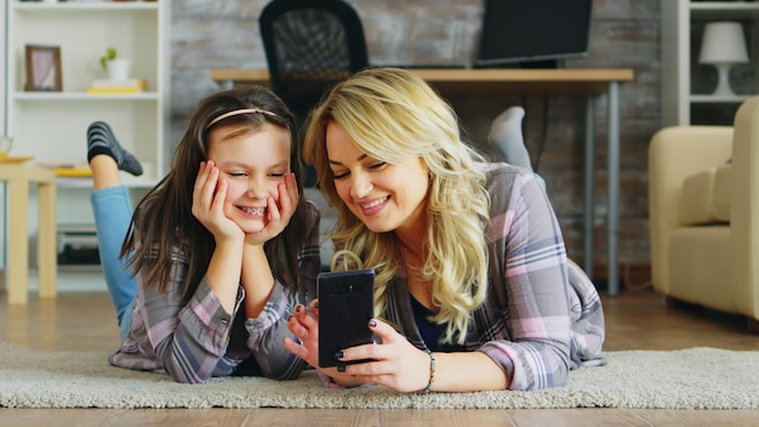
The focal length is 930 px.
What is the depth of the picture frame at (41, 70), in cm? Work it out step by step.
Opposite edges: (43, 45), (43, 91)
True span ≈ 18.2 cm
Apparent span = 91 − 45 = 46 px
Depth = focal length × true span / apparent span = 930 × 18.2 / 46 = 368.0 cm
